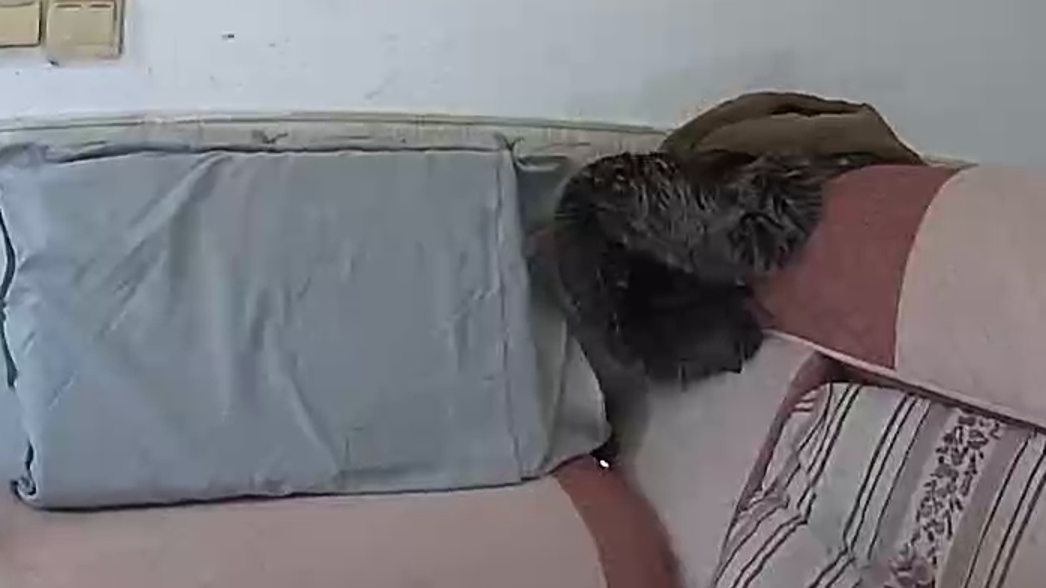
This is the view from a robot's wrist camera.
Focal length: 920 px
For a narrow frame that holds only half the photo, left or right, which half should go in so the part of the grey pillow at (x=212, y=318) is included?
left

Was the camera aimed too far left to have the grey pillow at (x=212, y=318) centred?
no

